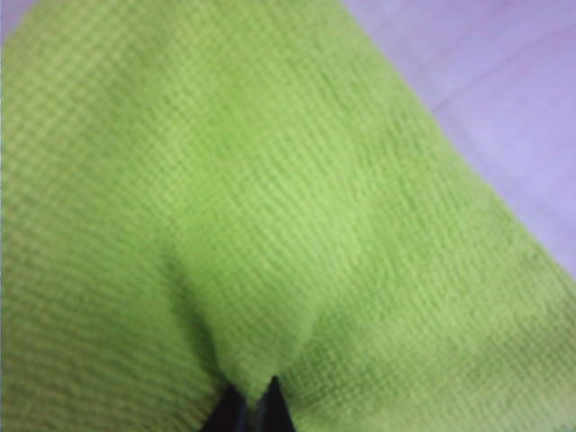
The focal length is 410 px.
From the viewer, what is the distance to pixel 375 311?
10.0cm

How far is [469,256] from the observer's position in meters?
0.106

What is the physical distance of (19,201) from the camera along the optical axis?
7.6 cm

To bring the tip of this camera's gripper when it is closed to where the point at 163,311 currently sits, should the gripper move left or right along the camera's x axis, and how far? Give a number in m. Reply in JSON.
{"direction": "left", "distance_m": 0.020}

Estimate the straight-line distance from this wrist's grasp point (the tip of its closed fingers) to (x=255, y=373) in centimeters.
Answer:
0.3

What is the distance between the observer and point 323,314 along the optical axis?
0.316 ft

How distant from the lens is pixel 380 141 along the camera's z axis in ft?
0.312

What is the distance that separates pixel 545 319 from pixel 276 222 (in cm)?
7.9

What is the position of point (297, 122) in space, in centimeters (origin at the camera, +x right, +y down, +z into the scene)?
(0.0, -2.1, 8.9)

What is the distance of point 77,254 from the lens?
82mm

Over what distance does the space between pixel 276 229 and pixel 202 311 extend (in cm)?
2.4

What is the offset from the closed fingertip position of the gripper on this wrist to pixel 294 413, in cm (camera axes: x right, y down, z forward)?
(0.9, 0.9, 0.3)

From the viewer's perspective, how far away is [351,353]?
0.099 m

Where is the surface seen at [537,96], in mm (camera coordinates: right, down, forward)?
(61, -30, 104)

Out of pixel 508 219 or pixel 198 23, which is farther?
pixel 508 219

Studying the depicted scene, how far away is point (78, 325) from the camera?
0.084 meters

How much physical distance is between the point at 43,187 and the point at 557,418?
0.448 ft

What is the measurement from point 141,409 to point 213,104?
0.068 m

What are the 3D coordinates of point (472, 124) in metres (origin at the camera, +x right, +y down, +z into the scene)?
(0.044, -0.023, 0.102)

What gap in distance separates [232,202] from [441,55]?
6.1 cm

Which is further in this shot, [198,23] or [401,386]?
[401,386]

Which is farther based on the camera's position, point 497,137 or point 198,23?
point 497,137

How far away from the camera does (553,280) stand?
0.111m

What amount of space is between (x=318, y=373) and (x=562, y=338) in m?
0.068
